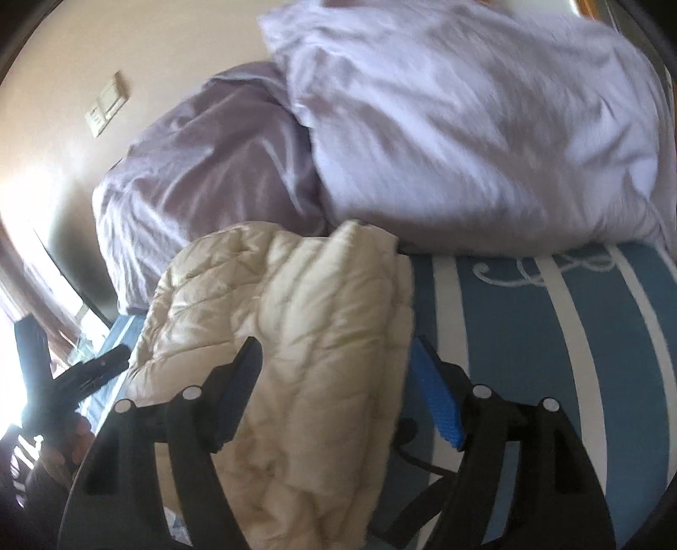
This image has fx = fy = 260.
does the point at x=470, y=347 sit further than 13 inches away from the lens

No.

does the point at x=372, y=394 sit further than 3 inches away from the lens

Yes.

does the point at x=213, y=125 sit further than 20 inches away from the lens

No.

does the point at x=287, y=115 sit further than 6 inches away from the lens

Yes.

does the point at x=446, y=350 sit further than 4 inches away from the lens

Yes.

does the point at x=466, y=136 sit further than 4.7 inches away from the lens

Yes.

